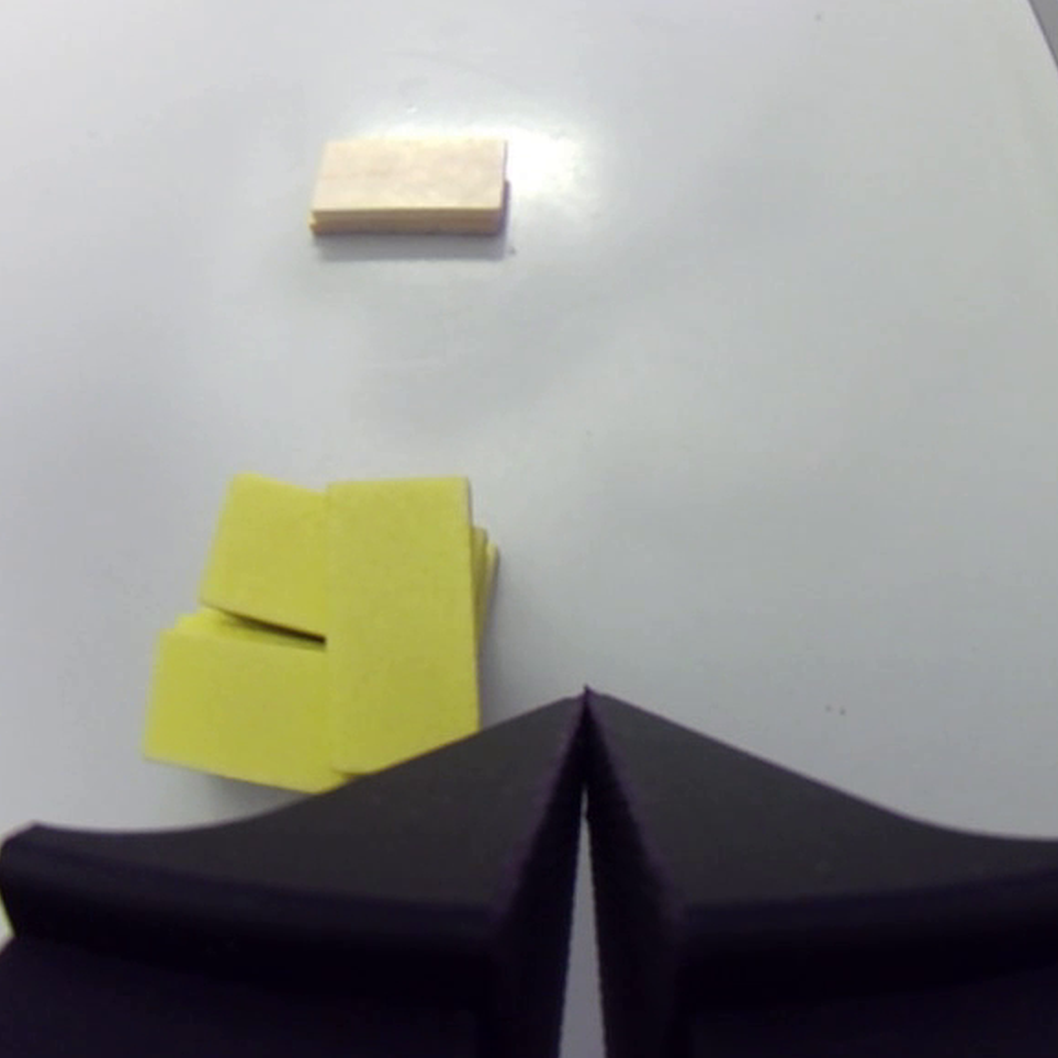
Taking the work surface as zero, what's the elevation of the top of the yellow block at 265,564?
~0.022 meters.

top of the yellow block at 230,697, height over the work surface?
~0.024 meters.

